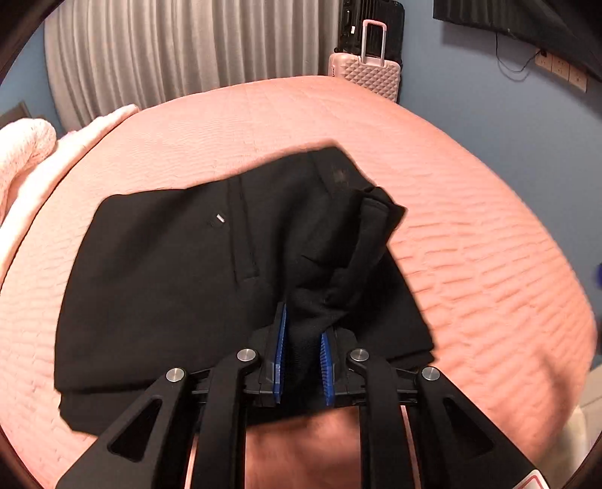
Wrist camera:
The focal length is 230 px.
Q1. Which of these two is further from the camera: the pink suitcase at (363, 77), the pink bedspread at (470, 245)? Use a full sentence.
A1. When the pink suitcase at (363, 77) and the pink bedspread at (470, 245) are compared by camera distance, the farther is the pink suitcase.

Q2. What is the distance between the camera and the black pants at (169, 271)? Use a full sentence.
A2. The depth of the black pants at (169, 271) is 19.0 cm.

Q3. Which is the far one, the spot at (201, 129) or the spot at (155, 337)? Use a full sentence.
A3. In this photo, of the spot at (201, 129) and the spot at (155, 337), the more distant one is the spot at (201, 129).

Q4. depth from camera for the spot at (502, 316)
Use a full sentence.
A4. The spot at (502, 316) is at a depth of 17.1 cm.

